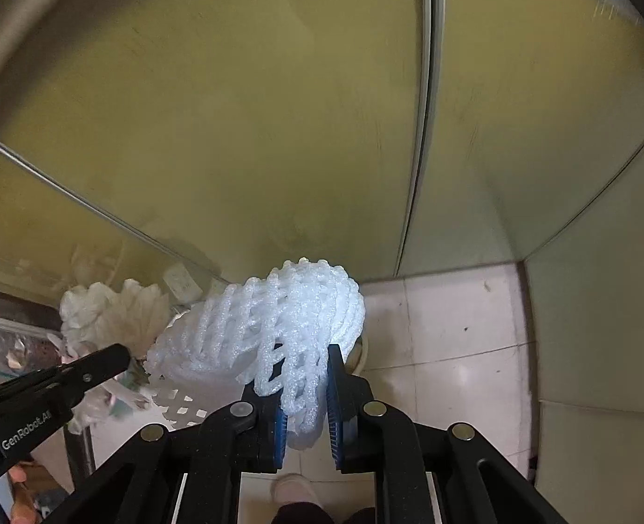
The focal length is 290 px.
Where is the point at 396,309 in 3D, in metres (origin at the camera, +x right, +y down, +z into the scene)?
(0.169, 0.105, 0.625)

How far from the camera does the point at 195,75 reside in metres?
0.125

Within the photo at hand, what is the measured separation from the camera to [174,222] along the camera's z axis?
0.281 m

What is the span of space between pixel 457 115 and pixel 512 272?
573 mm

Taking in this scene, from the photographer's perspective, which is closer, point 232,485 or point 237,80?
point 232,485

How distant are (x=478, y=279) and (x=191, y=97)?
662mm

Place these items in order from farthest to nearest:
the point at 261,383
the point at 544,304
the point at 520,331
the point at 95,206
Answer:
the point at 520,331, the point at 544,304, the point at 95,206, the point at 261,383

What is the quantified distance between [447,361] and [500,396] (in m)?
0.172

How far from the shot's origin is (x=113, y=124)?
13.8cm

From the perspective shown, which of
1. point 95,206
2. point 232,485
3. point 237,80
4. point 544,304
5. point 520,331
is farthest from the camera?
point 520,331

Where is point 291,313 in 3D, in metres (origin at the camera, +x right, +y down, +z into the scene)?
(-0.012, 0.020, 0.113)

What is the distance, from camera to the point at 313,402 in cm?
8.7

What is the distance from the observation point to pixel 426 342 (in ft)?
1.935

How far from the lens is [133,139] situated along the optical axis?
0.157 metres

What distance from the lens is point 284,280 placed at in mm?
130

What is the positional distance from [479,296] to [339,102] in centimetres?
58.7

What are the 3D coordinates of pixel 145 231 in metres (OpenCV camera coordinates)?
(-0.204, -0.039, 0.287)

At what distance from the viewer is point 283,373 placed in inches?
3.51

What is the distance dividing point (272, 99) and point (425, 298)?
0.565 meters

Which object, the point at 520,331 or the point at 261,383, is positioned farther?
the point at 520,331

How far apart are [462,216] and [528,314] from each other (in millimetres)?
435

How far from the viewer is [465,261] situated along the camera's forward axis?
51.2 cm

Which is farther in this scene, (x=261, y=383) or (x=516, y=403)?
(x=516, y=403)
